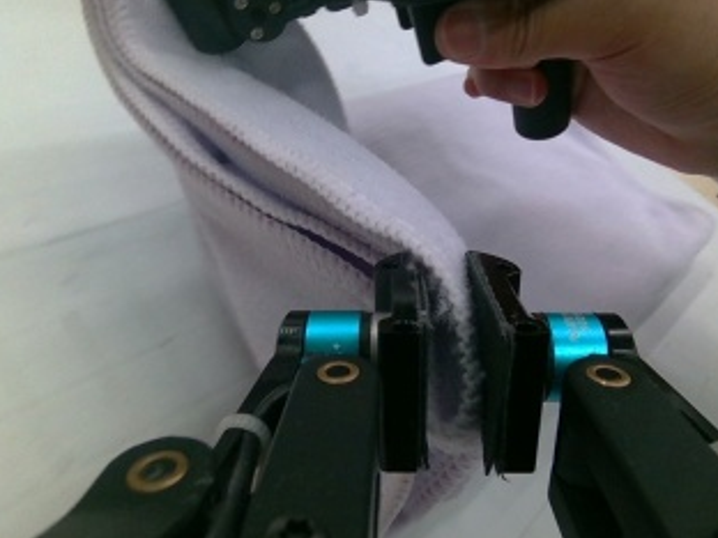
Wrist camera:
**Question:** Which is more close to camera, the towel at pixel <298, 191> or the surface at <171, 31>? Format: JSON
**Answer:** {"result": "towel at pixel <298, 191>"}

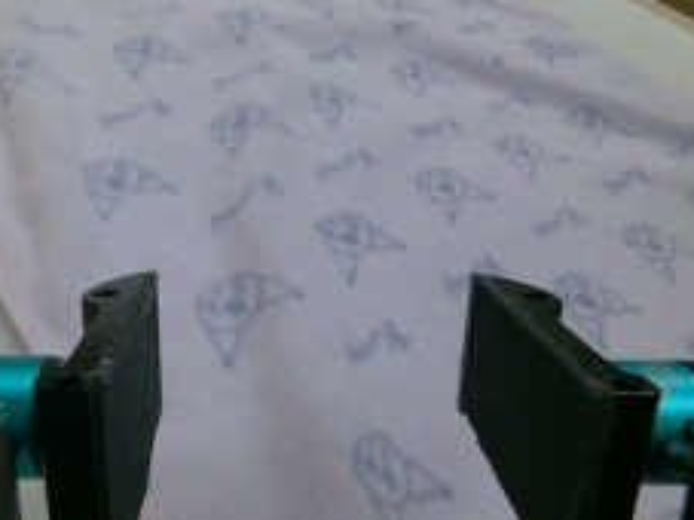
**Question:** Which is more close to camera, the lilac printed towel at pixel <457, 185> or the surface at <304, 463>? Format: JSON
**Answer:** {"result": "surface at <304, 463>"}

